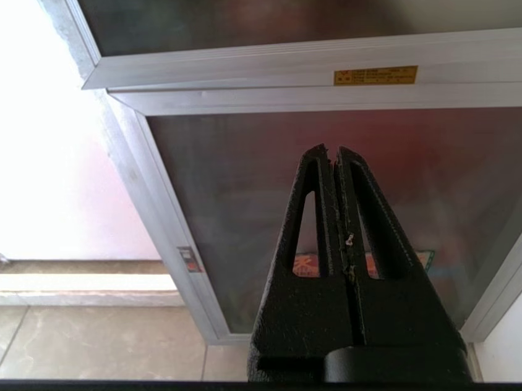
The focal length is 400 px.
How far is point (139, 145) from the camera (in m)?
0.530
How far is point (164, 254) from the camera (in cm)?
71.8
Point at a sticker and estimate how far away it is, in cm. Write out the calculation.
Position in the image: (396, 75)
Edge pixels: (334, 79), (416, 74)
Size in pixels = sqrt((416 - 334)^2 + (79 - 74)^2) = 82 px
Actual size: about 9.0 cm
Depth = focal length * actual size / size in pixels = 400 * 9.0 / 82 = 43.9 cm
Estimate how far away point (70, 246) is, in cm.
111.4
